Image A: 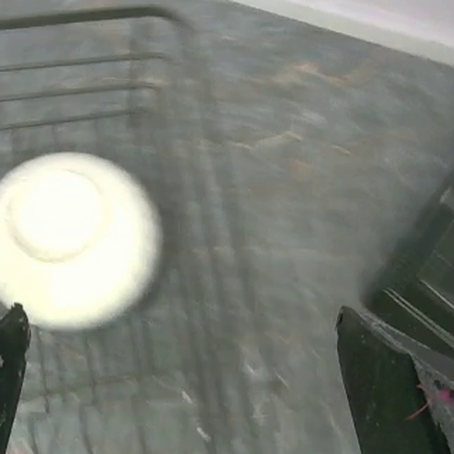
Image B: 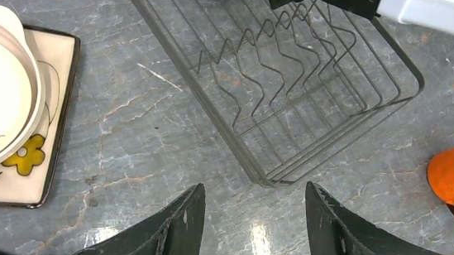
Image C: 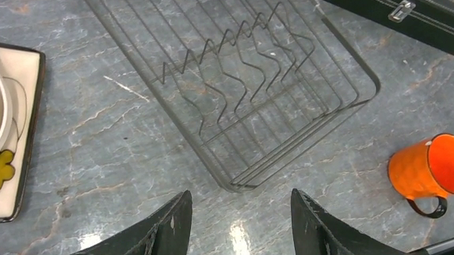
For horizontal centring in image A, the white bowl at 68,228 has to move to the right.
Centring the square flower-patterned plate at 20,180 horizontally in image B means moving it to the right.
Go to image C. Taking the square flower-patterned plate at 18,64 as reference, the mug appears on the right side in the photo.
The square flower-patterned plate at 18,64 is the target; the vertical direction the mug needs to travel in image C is up.
